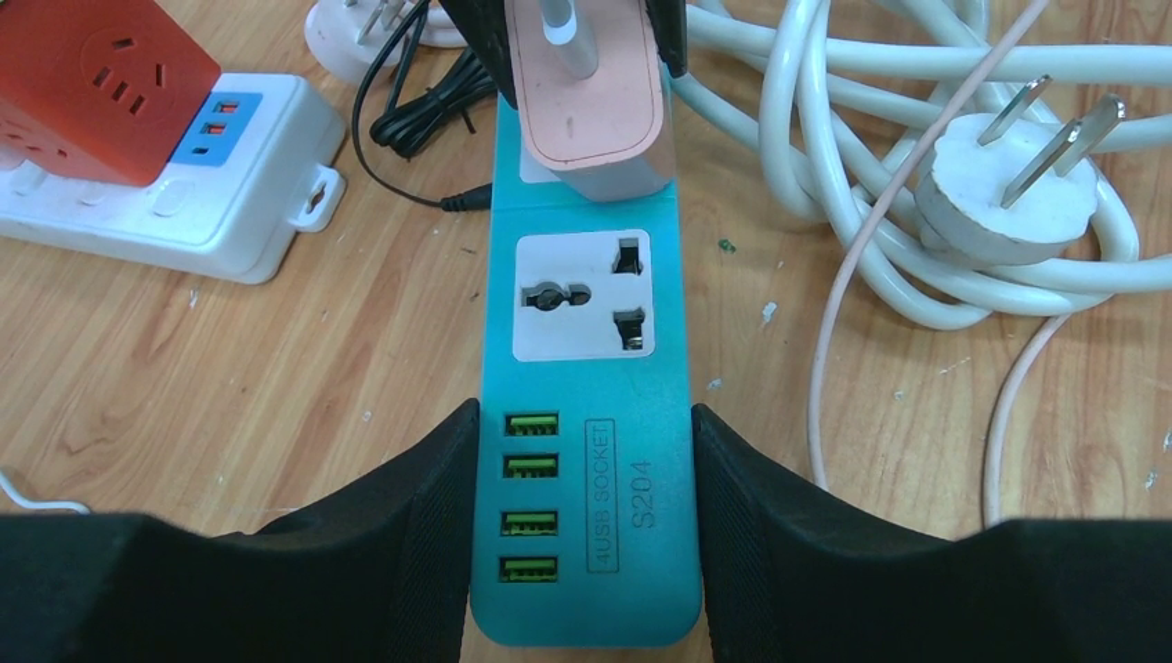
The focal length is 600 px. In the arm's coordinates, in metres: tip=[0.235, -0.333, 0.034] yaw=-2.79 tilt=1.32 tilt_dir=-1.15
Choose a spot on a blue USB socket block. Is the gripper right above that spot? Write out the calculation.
Blue USB socket block: at (583, 535)
Going straight down, the gripper lands at: (593, 411)
Error right in the image ≈ 0.002 m
Error up in the image ≈ -0.032 m
Image right, in the arm's axes = (cos(yaw), sin(yaw)) = (cos(-2.79), sin(-2.79)) = (-0.939, -0.344)
Image up, in the arm's axes = (-sin(yaw), cos(yaw)) = (0.344, -0.939)
Move = error right * image right + error up * image up = 0.002 * (-0.939, -0.344) + (-0.032) * (0.344, -0.939) = (-0.013, 0.029) m
Target = tip + move = (0.235, -0.333) + (-0.013, 0.029) = (0.222, -0.304) m
Length of the move = sqrt((-0.013)^2 + 0.029^2) = 0.032 m
Lined up (within 0.02 m)? 0.032 >= 0.02, so no
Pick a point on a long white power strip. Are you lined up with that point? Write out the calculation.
Long white power strip: at (250, 187)
Going straight down, the gripper lands at: (593, 411)
Error right in the image ≈ -0.123 m
Error up in the image ≈ 0.088 m
Image right, in the arm's axes = (cos(yaw), sin(yaw)) = (cos(-2.79), sin(-2.79)) = (-0.939, -0.344)
Image up, in the arm's axes = (-sin(yaw), cos(yaw)) = (0.344, -0.939)
Move = error right * image right + error up * image up = -0.123 * (-0.939, -0.344) + 0.088 * (0.344, -0.939) = (0.146, -0.040) m
Target = tip + move = (0.235, -0.333) + (0.146, -0.040) = (0.381, -0.373) m
Length of the move = sqrt(0.146^2 + (-0.040)^2) = 0.151 m
Lined up (within 0.02 m)? 0.151 >= 0.02, so no
